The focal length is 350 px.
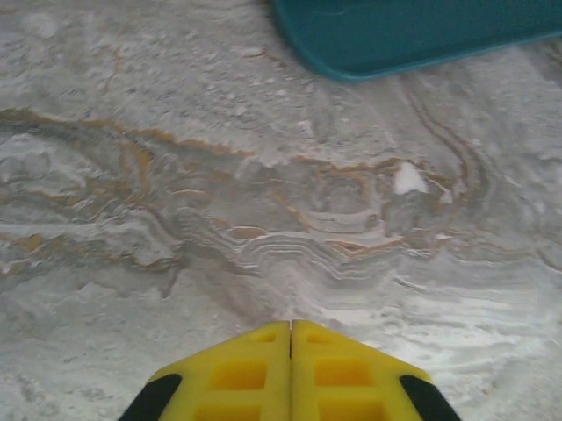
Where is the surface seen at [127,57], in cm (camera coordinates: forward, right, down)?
(14.2, -6.6, -6.4)

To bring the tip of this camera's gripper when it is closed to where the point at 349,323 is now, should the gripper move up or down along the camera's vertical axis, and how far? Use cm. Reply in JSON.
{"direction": "down", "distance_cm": 1.9}

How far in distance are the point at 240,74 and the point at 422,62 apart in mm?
100

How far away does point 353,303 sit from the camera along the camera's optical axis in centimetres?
16.8

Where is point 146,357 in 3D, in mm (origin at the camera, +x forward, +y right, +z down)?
(135, -55, 58)

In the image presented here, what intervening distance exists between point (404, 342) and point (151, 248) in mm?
132

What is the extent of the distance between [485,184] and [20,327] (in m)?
0.237

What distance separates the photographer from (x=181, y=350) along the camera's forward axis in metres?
0.140

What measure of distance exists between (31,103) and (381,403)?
0.499 feet

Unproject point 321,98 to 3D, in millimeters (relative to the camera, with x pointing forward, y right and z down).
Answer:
(172, 18, -56)

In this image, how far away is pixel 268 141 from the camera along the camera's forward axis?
160 millimetres

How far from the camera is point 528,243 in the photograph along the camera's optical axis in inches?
8.40

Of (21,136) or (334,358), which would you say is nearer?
(334,358)

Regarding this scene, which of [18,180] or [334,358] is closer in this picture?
[334,358]

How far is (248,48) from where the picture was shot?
16.1cm

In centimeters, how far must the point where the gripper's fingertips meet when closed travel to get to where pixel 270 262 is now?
6.5

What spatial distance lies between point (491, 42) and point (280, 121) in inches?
5.79

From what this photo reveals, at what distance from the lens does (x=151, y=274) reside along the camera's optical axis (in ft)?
0.455

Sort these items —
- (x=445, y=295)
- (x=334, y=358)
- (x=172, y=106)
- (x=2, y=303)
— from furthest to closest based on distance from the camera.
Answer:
(x=445, y=295)
(x=172, y=106)
(x=2, y=303)
(x=334, y=358)

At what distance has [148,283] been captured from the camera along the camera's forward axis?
0.138m

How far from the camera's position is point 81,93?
13.5 centimetres

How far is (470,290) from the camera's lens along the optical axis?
0.194 meters

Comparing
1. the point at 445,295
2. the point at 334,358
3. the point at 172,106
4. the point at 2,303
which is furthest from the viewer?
the point at 445,295

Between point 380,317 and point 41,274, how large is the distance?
0.149 meters

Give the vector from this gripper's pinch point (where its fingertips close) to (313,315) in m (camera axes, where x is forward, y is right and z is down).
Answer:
(0.068, 0.012, 0.014)

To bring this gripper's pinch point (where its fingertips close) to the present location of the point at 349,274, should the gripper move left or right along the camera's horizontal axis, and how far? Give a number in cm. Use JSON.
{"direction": "right", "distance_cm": 3.0}
